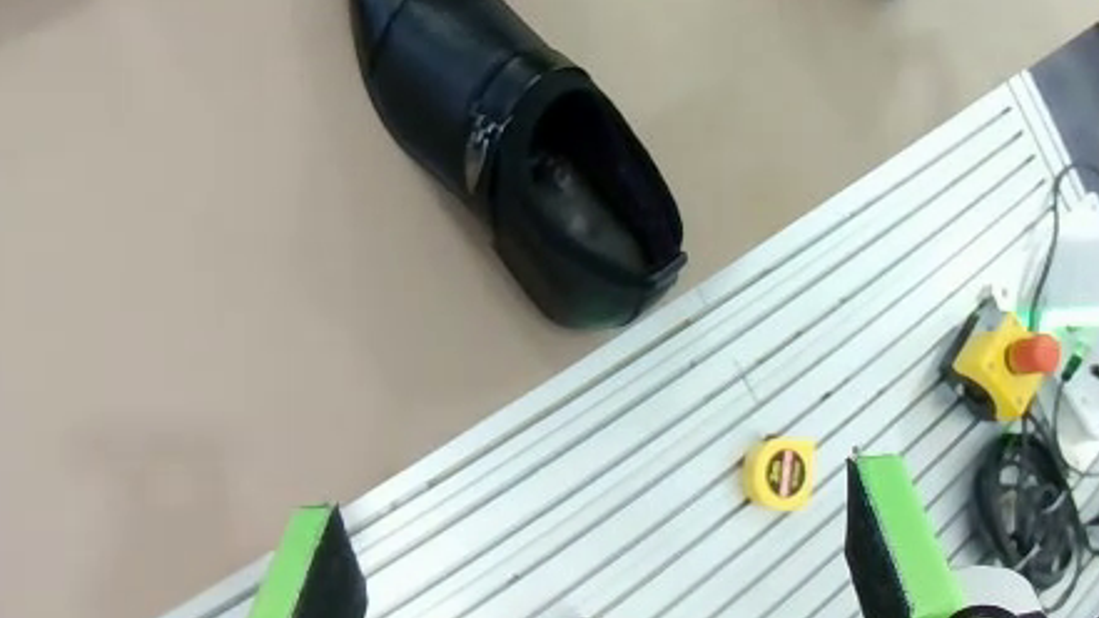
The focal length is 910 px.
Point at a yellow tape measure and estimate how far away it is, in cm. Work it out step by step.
Pixel: (778, 474)
Edge pixels: (778, 437), (778, 509)
Apparent span = 509 - 437 = 72 px
Real span ~ 5.8 cm
Depth = focal length * real span / apparent span = 910 * 5.8 / 72 = 73.3 cm
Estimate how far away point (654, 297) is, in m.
0.462
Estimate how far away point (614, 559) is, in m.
0.654
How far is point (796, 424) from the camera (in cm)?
74.0
